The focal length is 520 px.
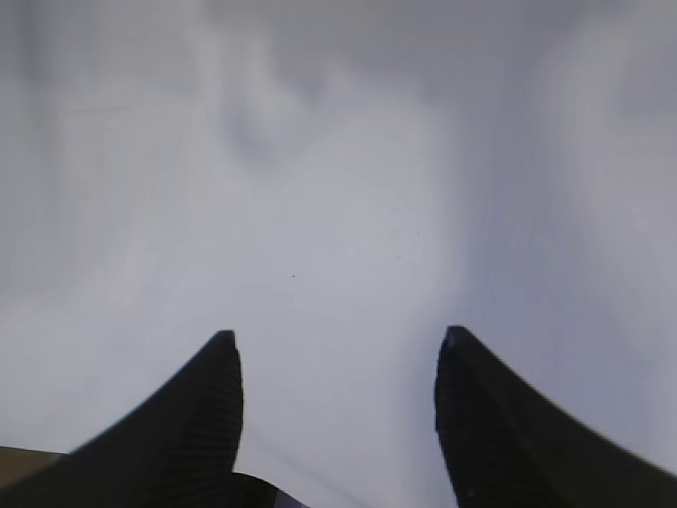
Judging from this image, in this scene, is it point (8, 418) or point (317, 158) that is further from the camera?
point (8, 418)

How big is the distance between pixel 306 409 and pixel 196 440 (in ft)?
0.73

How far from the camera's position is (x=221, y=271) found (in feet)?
0.90

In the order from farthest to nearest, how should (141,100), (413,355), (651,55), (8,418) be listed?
(8,418), (413,355), (141,100), (651,55)

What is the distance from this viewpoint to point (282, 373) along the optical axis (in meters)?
0.29

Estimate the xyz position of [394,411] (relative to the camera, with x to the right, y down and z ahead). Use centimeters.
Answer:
(3.0, 9.9, 29.3)

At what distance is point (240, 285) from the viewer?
27.7cm

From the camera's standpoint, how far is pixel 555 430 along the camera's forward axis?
7.7 cm

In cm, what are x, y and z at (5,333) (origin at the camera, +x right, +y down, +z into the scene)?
(-19.2, 5.7, 29.9)

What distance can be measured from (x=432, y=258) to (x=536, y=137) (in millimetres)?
75

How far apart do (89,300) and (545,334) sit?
0.805 feet

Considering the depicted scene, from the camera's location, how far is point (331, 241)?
265mm

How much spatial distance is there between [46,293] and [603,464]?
296 millimetres

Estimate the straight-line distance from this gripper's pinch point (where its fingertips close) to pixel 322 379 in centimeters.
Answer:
17.9

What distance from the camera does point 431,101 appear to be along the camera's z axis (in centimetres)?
23.8

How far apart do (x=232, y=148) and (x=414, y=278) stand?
11.2 cm

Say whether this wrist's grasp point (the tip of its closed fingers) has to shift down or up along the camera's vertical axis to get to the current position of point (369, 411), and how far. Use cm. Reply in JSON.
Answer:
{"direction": "down", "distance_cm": 7.4}

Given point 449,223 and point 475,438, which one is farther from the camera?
point 449,223

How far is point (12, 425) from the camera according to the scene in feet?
1.05

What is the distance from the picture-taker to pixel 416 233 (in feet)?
0.85

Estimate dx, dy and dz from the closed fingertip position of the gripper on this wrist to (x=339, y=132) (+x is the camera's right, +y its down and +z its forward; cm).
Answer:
(0.0, -7.4, 12.6)

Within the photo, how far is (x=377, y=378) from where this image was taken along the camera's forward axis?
288mm

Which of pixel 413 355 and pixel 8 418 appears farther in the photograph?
pixel 8 418

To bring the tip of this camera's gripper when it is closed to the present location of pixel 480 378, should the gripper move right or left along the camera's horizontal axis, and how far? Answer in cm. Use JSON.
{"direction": "right", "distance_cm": 2.6}

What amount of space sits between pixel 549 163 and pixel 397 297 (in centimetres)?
9.9

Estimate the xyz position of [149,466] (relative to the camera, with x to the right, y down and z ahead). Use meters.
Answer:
(-0.025, 0.030, 0.069)

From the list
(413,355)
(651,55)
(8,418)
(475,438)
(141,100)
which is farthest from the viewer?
(8,418)
